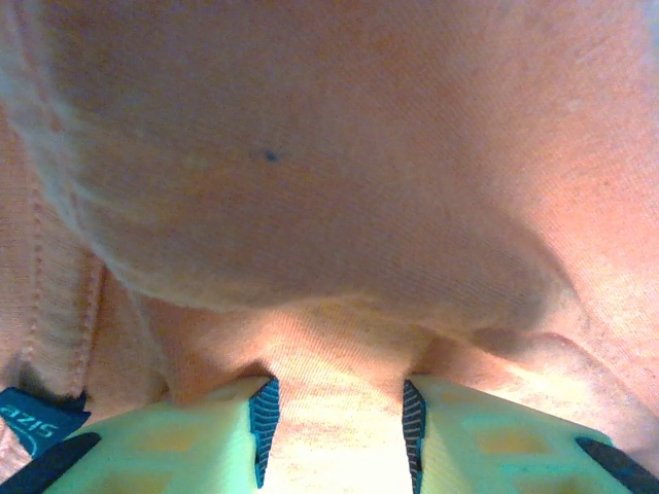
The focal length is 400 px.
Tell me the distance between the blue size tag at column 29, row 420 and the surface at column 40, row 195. 48mm
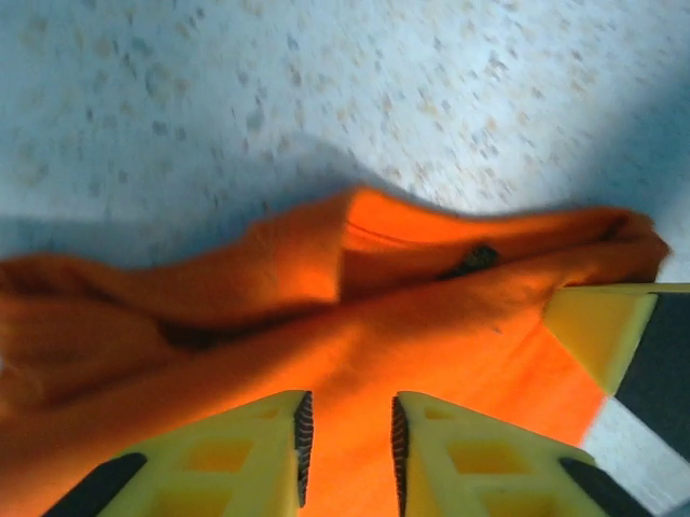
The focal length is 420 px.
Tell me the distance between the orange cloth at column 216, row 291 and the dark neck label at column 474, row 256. 91mm
